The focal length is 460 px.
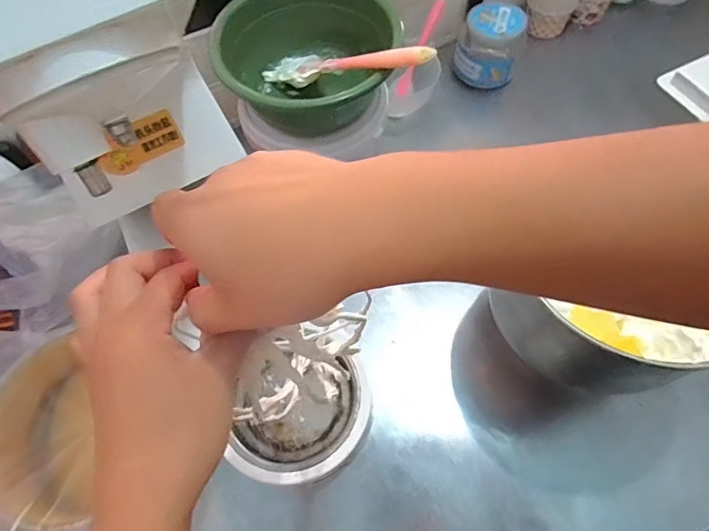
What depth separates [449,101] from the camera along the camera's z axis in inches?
33.30

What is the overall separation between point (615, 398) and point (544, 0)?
649mm

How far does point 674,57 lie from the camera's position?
2.839 feet

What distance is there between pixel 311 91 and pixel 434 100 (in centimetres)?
30.3

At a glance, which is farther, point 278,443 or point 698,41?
point 698,41

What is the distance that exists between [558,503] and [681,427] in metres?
0.171

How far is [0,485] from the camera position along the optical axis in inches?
17.92

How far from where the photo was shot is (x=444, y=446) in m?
0.528

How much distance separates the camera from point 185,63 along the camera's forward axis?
0.393 metres

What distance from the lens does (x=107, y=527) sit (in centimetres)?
18.1

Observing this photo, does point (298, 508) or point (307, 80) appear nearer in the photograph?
point (298, 508)

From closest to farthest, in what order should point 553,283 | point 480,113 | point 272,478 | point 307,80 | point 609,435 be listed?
1. point 553,283
2. point 272,478
3. point 609,435
4. point 307,80
5. point 480,113

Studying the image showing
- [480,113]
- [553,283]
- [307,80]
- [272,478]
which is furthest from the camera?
[480,113]

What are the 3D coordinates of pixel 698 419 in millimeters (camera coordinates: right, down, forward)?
(391, 176, 528)

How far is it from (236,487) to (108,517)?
1.196ft

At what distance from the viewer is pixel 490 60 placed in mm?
760

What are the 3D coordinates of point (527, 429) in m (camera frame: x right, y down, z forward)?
(0.200, 0.190, 0.529)

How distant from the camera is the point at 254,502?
51.1 centimetres

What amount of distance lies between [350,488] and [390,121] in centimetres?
55.6

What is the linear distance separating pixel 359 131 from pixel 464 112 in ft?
0.924

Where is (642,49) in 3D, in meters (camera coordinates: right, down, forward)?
(0.527, -0.395, 0.867)

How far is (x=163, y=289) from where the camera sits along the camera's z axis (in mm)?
216

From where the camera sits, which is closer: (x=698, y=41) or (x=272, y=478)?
(x=272, y=478)
